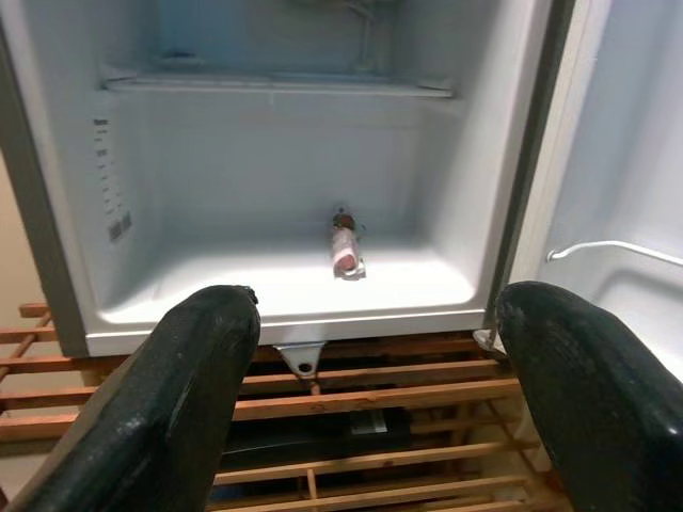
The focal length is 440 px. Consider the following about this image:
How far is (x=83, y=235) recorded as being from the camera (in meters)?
0.347

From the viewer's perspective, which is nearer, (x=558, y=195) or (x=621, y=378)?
(x=621, y=378)

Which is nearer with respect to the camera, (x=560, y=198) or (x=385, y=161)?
(x=560, y=198)

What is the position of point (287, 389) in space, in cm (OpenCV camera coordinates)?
(-5.3, 11.8, 38.4)

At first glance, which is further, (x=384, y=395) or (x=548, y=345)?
(x=384, y=395)

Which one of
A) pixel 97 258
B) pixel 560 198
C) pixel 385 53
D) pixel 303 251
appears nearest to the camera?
pixel 560 198

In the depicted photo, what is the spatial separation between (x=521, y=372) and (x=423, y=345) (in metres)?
0.347

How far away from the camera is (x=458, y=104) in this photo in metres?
0.433

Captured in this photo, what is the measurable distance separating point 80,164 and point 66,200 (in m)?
0.036

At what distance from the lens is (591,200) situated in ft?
0.927

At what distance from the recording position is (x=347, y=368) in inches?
16.68

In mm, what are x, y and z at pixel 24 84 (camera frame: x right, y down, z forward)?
(-212, -113, 281)

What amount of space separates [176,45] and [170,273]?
31.9 centimetres

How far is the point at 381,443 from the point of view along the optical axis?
520mm

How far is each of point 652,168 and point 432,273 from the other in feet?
0.769

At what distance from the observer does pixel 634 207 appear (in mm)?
290

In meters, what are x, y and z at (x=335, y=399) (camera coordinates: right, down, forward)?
(-0.010, 0.122, 0.371)

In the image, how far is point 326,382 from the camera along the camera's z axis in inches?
15.38

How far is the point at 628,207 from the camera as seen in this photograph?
290 millimetres

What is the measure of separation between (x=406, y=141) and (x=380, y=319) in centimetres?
23.7

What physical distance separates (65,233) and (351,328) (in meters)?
0.249

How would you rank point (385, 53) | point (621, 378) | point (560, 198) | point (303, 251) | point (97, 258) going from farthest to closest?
point (385, 53)
point (303, 251)
point (97, 258)
point (560, 198)
point (621, 378)

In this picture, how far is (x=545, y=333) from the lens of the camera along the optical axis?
0.080 m
